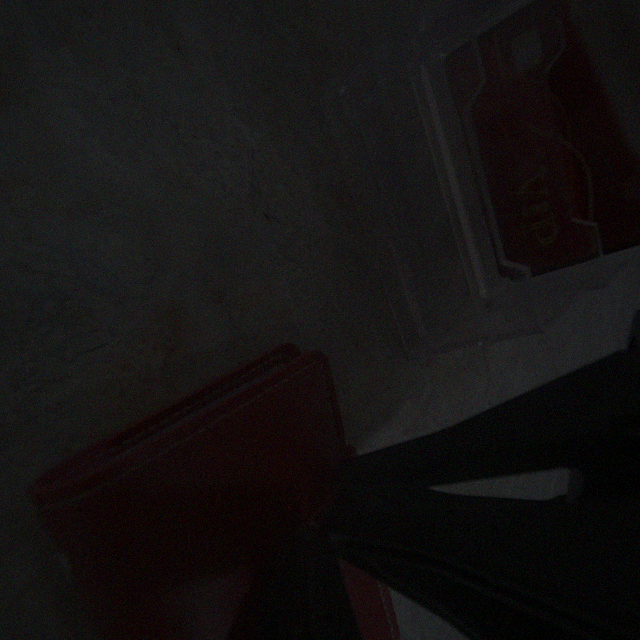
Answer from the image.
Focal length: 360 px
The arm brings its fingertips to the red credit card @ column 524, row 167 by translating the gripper 3.4 inches right, 3.2 inches up and 3.4 inches forward.
